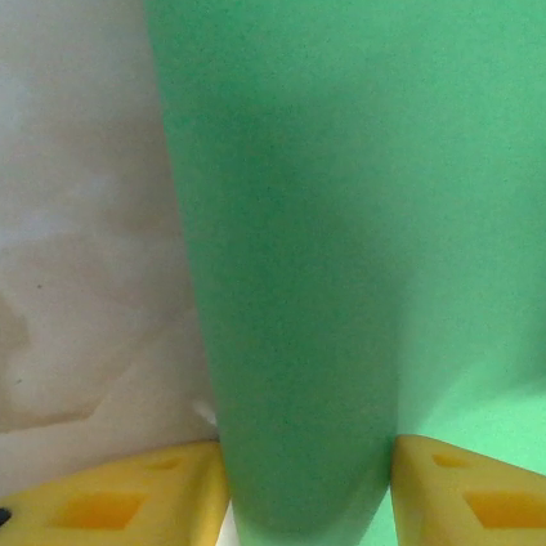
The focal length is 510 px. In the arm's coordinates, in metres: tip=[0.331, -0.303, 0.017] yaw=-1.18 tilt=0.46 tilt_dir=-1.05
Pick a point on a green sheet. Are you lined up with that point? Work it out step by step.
Green sheet: at (392, 128)
Spot straight below the gripper: (303, 458)
Gap right in the picture ≈ 0.013 m
Gap up in the picture ≈ 0.058 m
Picture right, in the arm's axes = (cos(yaw), sin(yaw)) = (cos(-1.18), sin(-1.18)) = (0.381, -0.925)
Picture up, in the arm's axes = (-sin(yaw), cos(yaw)) = (0.925, 0.381)
Move = gap right · picture right + gap up · picture up = 0.013 · (0.381, -0.925) + 0.058 · (0.925, 0.381) = (0.059, 0.010) m
Target = tip + move = (0.331, -0.303) + (0.059, 0.010) = (0.390, -0.293) m
Length of the move = √(0.059² + 0.010²) = 0.060 m
Lined up (within 0.02 m)? 0.060 ≥ 0.02, so no
